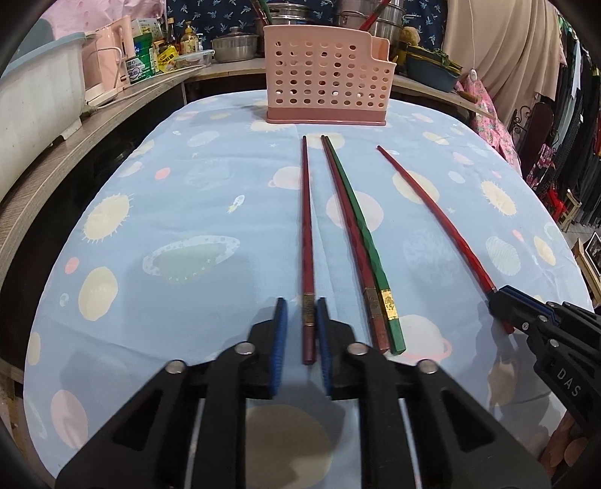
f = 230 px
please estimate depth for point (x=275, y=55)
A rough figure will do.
About 22 cm.
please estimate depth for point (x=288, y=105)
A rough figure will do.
About 28 cm.
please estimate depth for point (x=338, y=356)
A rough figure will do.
About 8 cm.
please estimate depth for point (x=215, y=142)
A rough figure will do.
About 26 cm.
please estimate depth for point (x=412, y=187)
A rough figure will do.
About 21 cm.
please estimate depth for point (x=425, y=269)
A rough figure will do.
About 15 cm.
